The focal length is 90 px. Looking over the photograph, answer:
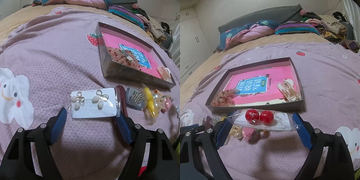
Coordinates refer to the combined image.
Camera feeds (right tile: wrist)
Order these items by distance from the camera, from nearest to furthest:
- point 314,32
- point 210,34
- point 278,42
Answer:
1. point 278,42
2. point 314,32
3. point 210,34

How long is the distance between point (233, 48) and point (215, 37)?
171.4cm

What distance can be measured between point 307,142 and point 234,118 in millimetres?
86

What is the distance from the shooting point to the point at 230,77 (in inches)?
15.47

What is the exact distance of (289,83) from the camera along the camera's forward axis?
0.216 m

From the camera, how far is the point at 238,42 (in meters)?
1.155

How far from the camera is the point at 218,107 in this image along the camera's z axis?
21.3cm

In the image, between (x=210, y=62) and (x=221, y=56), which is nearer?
(x=210, y=62)

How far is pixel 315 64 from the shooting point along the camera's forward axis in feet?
1.024

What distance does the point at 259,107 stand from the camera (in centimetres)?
18.9

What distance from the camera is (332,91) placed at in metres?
0.203

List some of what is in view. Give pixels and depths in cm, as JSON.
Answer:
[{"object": "sheer red-flecked bow", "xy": [224, 99], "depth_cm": 24.2}, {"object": "pink book", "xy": [253, 85], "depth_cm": 29.5}]

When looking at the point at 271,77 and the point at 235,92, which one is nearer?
the point at 235,92

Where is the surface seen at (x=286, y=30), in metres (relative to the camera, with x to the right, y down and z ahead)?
(0.243, -0.797, 0.928)

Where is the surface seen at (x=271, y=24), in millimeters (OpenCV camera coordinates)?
(39, -988, 1009)

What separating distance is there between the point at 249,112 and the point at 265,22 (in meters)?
1.378

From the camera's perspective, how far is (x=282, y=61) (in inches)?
13.57

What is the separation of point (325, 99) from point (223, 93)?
31.7 centimetres
